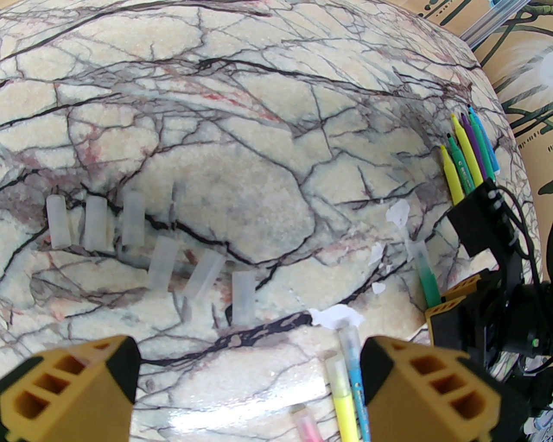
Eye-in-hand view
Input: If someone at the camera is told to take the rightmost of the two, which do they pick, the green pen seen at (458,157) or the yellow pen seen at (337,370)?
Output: the green pen
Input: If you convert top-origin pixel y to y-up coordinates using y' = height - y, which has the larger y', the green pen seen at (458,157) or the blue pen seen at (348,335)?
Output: the green pen
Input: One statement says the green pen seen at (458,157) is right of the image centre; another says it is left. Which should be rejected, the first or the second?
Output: the second
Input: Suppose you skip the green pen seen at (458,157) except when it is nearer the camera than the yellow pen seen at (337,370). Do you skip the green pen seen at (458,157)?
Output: yes
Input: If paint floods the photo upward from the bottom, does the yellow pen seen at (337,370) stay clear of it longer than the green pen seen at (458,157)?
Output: no
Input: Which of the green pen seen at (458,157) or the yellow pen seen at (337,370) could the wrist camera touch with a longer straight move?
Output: the green pen
